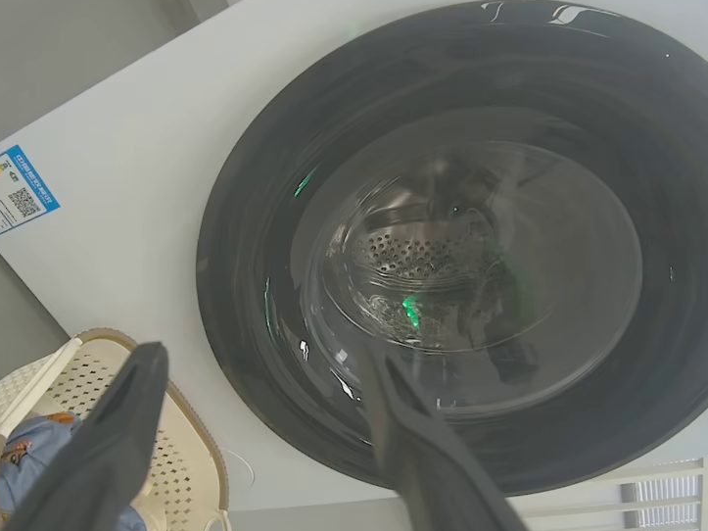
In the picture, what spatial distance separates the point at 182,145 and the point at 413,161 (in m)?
0.192

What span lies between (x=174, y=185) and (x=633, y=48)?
0.345 m

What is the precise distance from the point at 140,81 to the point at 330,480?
525 millimetres

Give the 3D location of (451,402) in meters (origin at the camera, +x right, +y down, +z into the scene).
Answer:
(0.102, 0.145, 0.537)

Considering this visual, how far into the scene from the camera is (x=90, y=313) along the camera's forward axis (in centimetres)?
50.0

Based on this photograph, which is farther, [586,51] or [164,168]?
[164,168]

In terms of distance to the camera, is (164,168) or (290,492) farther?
(290,492)

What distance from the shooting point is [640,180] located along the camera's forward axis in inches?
15.25

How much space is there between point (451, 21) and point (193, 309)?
0.347 m

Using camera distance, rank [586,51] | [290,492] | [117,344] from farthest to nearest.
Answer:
[290,492], [117,344], [586,51]

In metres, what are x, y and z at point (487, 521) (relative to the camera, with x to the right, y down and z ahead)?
(0.018, 0.036, 0.071)

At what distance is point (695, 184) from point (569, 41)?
0.460 ft

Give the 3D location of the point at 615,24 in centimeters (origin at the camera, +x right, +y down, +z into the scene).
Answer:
(15.9, -14.8, 32.0)

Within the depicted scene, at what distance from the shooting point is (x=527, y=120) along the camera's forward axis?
0.374 metres

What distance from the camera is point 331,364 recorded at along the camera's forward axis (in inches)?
20.19

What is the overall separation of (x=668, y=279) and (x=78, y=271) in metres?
0.535

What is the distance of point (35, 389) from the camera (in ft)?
1.150

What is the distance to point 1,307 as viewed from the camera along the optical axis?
0.472m

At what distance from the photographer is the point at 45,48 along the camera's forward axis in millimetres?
639

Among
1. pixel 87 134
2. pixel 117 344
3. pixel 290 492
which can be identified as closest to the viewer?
pixel 87 134

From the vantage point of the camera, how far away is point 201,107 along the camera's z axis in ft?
1.233

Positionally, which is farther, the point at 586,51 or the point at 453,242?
the point at 453,242

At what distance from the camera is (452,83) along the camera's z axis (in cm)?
34.9
